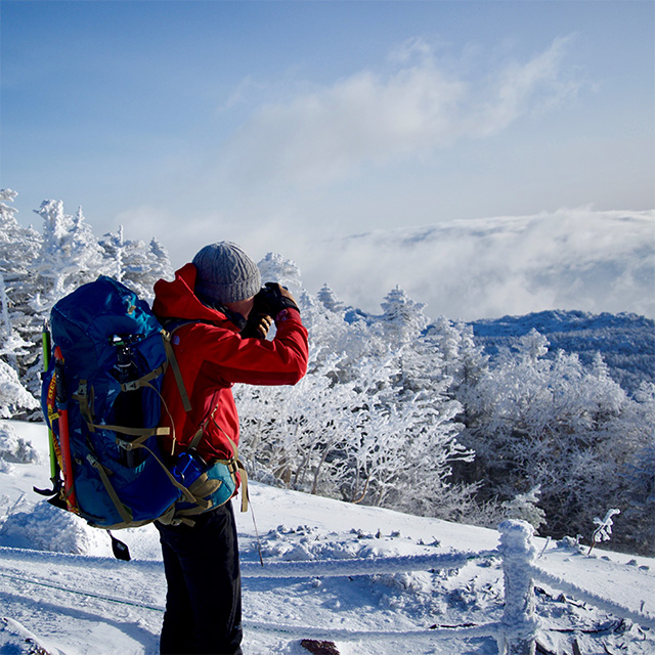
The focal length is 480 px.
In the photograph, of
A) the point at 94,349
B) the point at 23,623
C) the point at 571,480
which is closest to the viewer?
the point at 94,349

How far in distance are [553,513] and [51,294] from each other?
24.5m

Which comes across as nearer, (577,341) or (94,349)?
(94,349)

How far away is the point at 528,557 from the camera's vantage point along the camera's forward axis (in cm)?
233

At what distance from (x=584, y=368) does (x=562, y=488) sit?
14.5 metres

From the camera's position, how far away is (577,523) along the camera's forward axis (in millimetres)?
22422

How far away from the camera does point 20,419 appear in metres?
18.7

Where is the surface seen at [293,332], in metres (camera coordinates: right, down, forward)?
(-0.16, 0.02, 2.22)

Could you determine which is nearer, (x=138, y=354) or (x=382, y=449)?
(x=138, y=354)

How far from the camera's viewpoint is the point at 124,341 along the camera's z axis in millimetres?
1965

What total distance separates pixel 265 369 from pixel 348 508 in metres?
6.14

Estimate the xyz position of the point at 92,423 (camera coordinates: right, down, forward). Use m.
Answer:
(-0.95, 0.39, 1.93)

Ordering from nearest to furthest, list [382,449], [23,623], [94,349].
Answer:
[94,349], [23,623], [382,449]

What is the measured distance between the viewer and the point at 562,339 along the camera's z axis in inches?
3009

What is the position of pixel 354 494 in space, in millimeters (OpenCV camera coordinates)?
(828, 5108, 14633)

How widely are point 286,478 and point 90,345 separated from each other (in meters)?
15.2

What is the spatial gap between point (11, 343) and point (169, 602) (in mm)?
13773

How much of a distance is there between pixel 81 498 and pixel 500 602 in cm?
301

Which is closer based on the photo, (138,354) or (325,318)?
(138,354)

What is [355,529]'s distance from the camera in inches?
204

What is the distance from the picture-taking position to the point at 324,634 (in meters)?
2.77

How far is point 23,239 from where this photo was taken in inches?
763

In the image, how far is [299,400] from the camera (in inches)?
577
